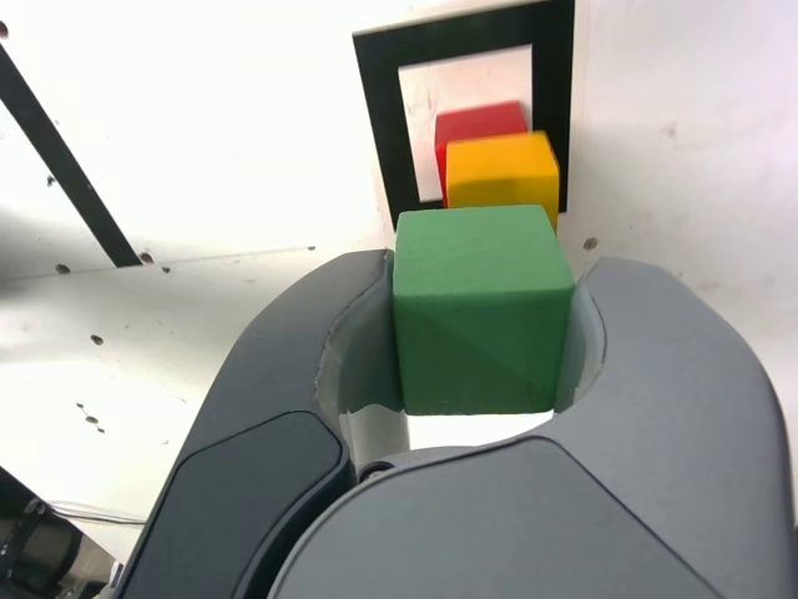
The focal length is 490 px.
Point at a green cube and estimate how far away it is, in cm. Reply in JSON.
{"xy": [496, 325], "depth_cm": 10.4}
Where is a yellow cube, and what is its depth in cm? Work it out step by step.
Location: (508, 169)
Edges: (447, 181), (557, 181)
Span in the image = 557 - 447 = 110 px
Real span ≈ 3.9 cm
Depth = focal length × real span / span in the image = 490 × 3.9 / 110 = 17.4 cm
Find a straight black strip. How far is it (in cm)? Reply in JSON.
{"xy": [23, 94], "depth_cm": 25.0}
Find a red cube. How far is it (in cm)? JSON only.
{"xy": [500, 119], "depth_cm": 22.3}
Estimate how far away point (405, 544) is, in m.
0.053
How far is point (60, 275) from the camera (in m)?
0.329
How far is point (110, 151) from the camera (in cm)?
26.7
